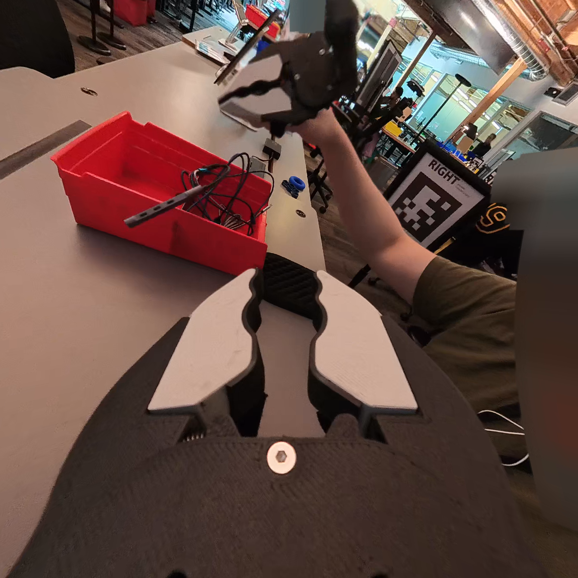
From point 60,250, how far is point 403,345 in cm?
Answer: 43.2 cm
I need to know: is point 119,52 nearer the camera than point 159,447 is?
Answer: No
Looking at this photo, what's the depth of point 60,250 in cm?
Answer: 32.8 cm
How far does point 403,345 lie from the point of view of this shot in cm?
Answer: 8.1 cm
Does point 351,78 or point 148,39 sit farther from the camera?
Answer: Point 148,39
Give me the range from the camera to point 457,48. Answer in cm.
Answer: 490.6 cm
